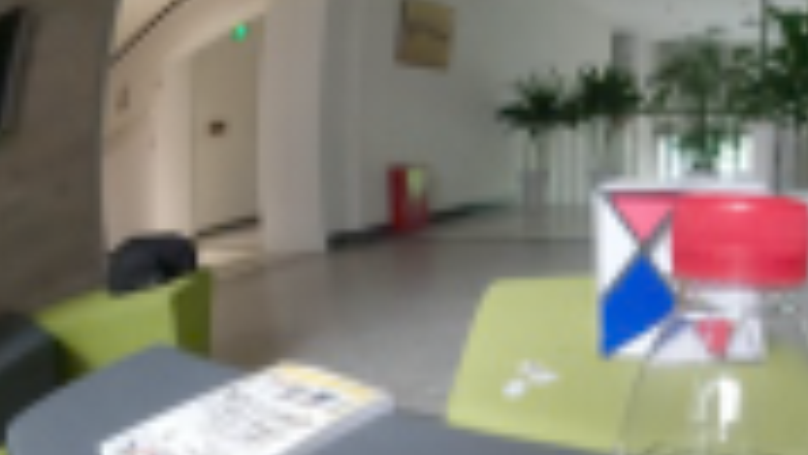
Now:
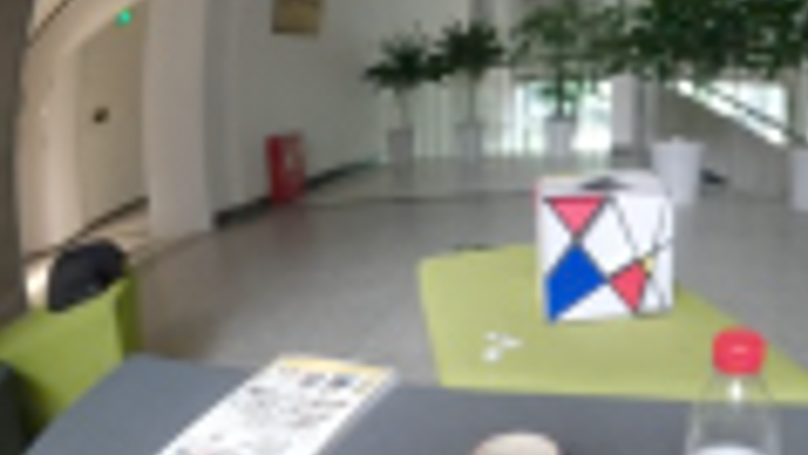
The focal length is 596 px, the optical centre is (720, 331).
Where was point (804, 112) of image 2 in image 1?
out of view
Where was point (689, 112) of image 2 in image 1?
out of view
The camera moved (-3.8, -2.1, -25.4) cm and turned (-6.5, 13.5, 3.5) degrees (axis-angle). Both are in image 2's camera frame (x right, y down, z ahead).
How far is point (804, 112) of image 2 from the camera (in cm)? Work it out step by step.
Match in image 1: out of view, so can't triangulate
Depth ≈ 568.9 cm
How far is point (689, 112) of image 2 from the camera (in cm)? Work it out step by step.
Match in image 1: out of view, so can't triangulate
Depth ≈ 523.3 cm
